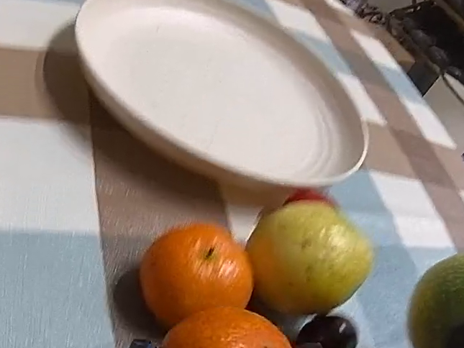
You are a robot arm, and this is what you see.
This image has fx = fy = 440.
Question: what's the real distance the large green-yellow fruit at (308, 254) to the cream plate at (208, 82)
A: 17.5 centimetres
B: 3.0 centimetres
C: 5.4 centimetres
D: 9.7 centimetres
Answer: A

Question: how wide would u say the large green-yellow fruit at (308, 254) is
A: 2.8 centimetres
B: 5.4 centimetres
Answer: B

